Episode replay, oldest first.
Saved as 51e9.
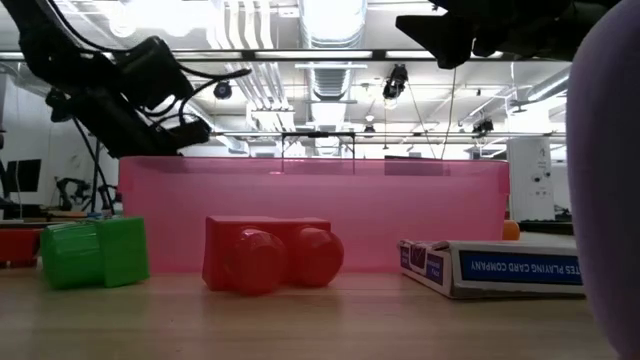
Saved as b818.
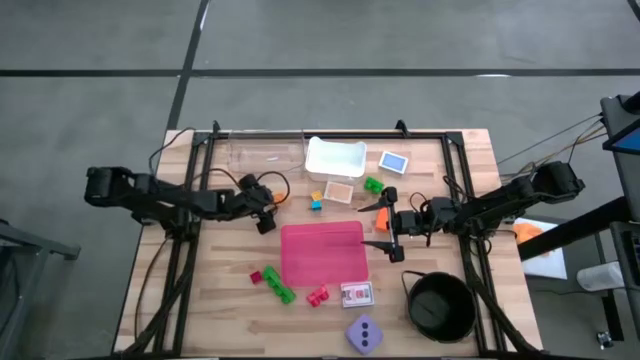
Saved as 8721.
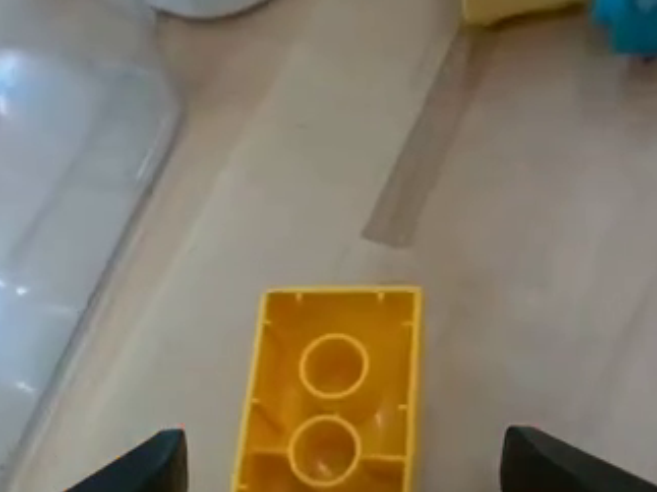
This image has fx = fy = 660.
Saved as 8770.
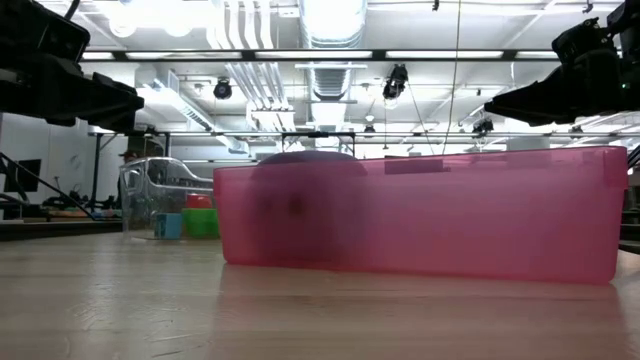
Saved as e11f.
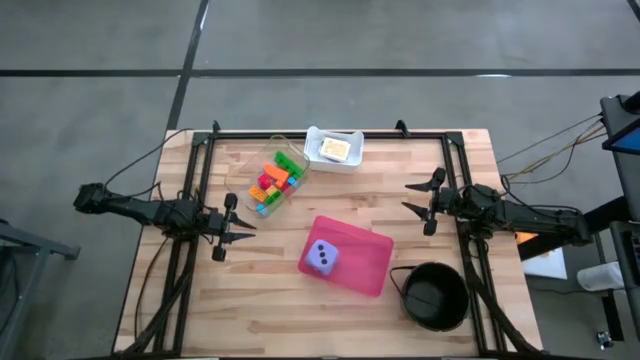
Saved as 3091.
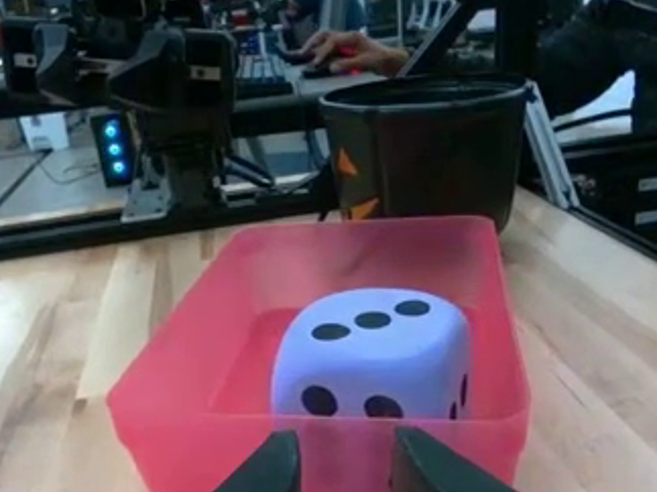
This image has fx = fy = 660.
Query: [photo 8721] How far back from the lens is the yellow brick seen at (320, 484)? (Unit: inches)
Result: Roughly 4.4 in.
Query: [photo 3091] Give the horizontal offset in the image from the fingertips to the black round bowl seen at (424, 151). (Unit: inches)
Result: Right 3.6 in.
